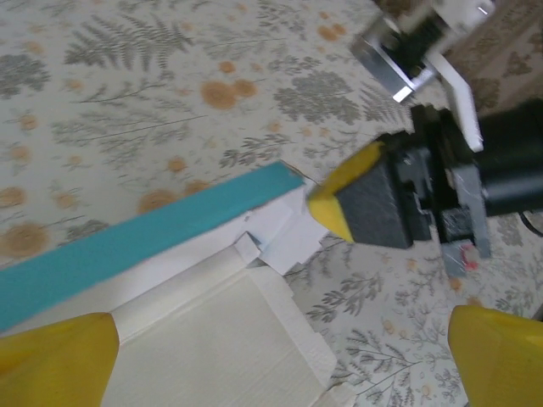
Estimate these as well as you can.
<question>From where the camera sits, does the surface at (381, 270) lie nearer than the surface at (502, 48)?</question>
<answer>yep</answer>
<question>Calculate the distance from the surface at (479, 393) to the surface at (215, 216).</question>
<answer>approximately 12.9 cm</answer>
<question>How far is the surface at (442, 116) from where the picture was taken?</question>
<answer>approximately 19.0 cm</answer>
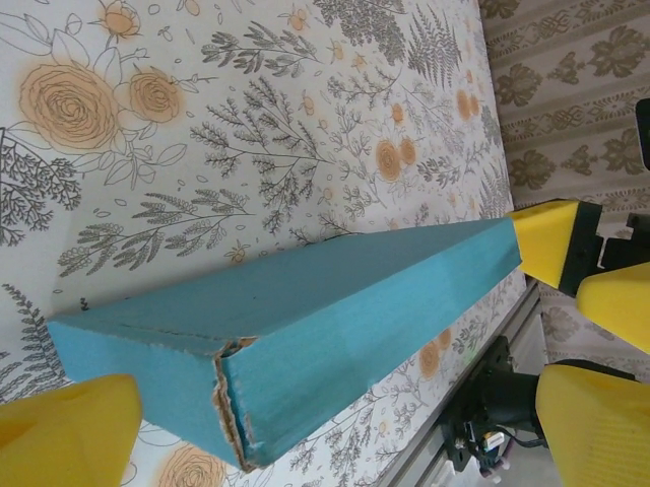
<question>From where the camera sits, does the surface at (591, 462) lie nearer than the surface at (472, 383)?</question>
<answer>yep</answer>
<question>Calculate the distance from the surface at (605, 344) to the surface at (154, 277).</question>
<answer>approximately 73.7 cm</answer>
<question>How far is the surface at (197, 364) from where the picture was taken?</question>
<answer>approximately 8.6 cm</answer>
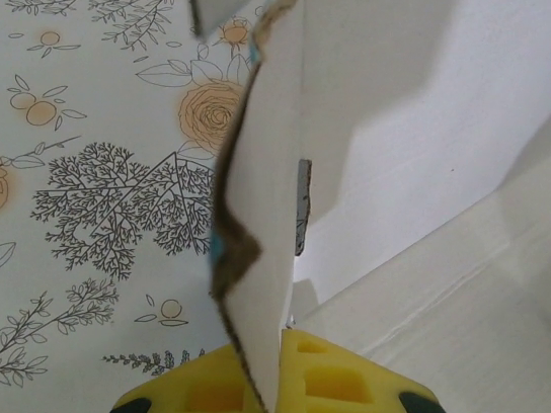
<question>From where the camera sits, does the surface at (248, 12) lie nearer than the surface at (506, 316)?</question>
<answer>nope</answer>
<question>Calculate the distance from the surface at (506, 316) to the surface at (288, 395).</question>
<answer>approximately 15.3 cm</answer>
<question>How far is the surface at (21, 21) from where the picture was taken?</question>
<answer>approximately 18.3 cm</answer>
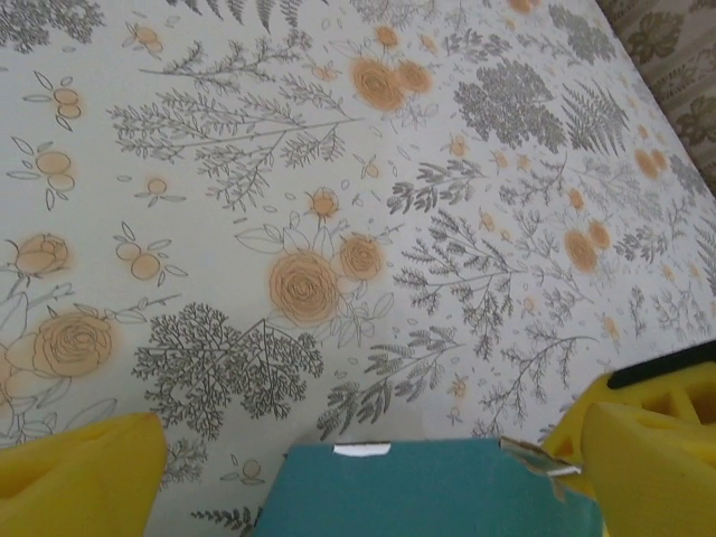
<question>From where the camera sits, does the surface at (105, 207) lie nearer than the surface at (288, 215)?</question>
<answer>yep</answer>
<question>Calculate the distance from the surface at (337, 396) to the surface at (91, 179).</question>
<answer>approximately 15.6 cm</answer>
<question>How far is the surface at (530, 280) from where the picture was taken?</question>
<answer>approximately 32.6 cm</answer>
